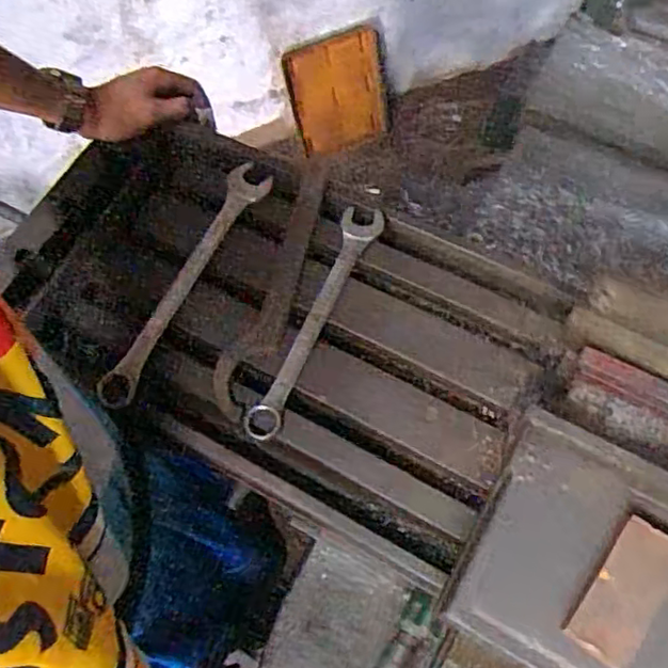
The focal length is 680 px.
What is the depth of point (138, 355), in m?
0.571
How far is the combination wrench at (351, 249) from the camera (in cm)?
56.5
